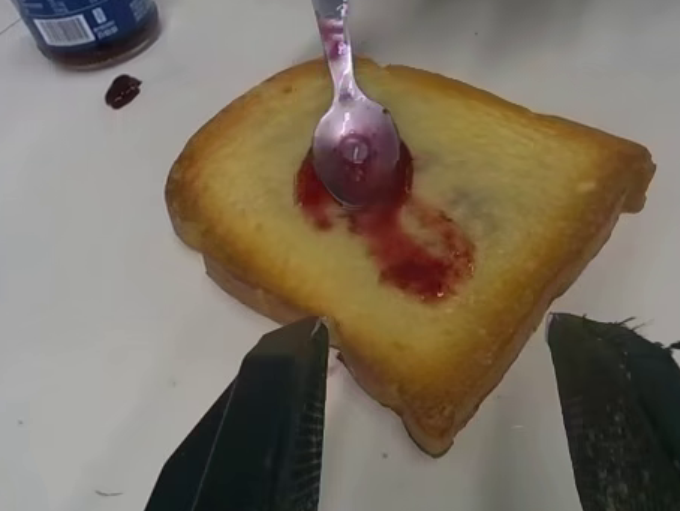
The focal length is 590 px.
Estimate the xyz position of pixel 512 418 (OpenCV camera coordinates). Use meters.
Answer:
(0.043, 0.041, 0.145)

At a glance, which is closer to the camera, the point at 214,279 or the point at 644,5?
the point at 214,279

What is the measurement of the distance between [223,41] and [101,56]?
0.181 feet

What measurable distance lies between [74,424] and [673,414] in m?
0.153

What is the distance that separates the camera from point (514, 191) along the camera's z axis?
0.167 metres

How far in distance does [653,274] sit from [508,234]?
47 millimetres

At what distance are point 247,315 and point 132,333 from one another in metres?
0.035

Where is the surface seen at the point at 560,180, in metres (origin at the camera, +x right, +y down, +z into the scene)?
(0.063, -0.021, 0.167)

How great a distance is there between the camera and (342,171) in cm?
17.4

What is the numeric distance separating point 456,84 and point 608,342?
0.145 metres

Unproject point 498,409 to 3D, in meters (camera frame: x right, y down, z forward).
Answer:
(0.040, 0.039, 0.147)

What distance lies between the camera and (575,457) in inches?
3.67

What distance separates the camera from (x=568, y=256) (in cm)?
15.6

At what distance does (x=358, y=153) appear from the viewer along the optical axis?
0.172 m

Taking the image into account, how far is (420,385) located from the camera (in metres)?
0.134

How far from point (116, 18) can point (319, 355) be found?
23.7cm

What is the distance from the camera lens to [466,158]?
0.589 feet

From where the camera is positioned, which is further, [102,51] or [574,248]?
[102,51]

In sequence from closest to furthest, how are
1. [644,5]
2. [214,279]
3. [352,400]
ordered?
1. [352,400]
2. [214,279]
3. [644,5]

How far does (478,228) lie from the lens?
0.161 metres

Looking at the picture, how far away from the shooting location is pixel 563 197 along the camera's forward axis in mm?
163

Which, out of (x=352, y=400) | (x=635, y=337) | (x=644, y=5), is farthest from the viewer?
(x=644, y=5)
